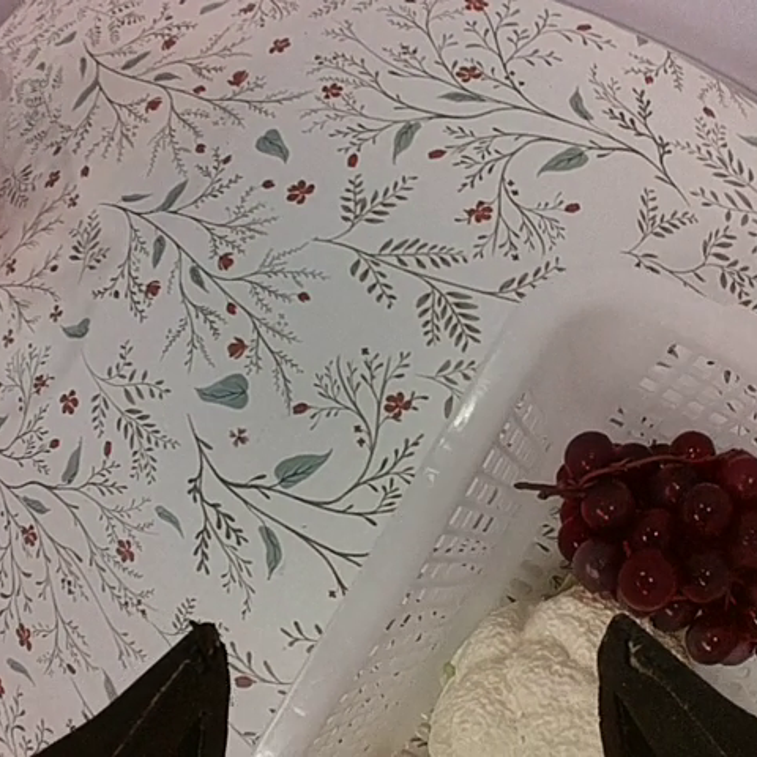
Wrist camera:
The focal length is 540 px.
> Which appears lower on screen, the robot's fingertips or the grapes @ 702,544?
The robot's fingertips are lower in the image.
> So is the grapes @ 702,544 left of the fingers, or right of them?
Right, no doubt.
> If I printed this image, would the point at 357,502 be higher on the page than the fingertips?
Yes.
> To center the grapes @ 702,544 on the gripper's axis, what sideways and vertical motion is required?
It's 9.7 centimetres to the right and 2.8 centimetres down in the gripper's frame.
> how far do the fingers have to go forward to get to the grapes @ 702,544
The grapes @ 702,544 are 5.1 centimetres ahead.
